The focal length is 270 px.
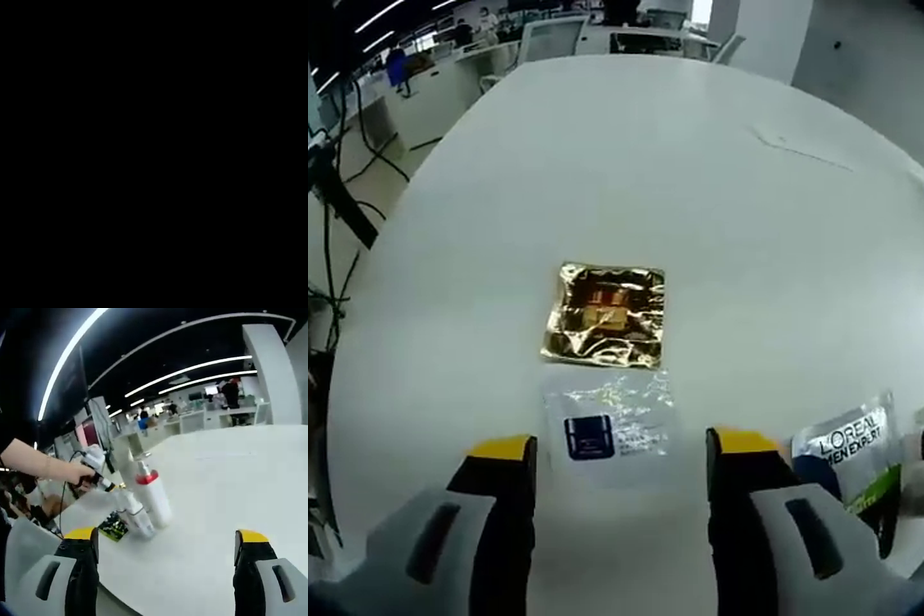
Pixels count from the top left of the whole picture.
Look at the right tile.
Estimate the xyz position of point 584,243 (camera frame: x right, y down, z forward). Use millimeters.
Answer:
(-21, -43, 177)

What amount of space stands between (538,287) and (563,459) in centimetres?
10.0

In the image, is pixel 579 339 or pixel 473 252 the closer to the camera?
pixel 579 339

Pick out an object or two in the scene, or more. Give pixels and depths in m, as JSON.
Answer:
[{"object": "large white table", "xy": [720, 167], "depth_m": 0.222}]

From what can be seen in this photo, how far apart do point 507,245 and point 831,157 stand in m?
0.466

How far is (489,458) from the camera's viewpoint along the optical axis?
80 millimetres

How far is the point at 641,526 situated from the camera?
10.2cm

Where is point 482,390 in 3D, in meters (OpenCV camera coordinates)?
(-0.074, 0.046, 0.134)

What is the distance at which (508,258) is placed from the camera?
0.568ft

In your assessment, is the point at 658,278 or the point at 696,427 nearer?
the point at 696,427

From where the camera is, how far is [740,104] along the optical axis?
326 mm

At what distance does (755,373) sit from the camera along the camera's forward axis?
0.136m

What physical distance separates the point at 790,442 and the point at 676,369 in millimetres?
82

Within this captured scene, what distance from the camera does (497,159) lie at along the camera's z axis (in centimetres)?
23.4

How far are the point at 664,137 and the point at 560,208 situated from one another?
15.1 centimetres

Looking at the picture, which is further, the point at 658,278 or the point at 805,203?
the point at 805,203

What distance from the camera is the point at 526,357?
0.143 m

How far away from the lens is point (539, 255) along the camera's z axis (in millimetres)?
173
